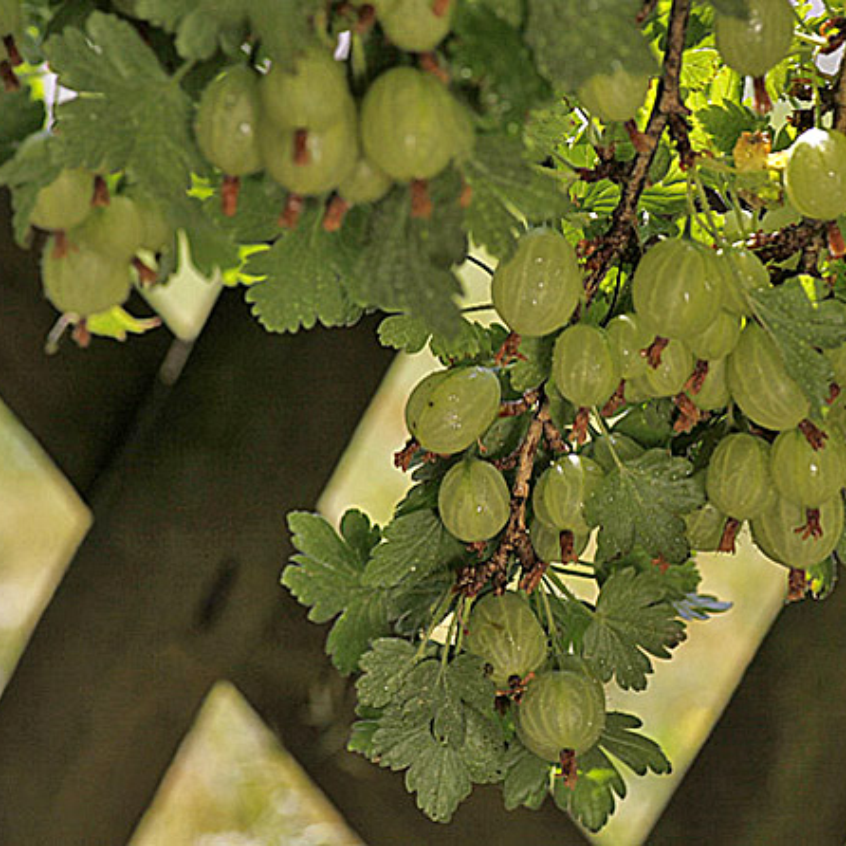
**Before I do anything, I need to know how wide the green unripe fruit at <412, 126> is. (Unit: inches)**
0.7

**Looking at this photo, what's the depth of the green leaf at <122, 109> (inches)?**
13.0

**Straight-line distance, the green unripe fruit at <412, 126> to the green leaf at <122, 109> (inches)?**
2.2

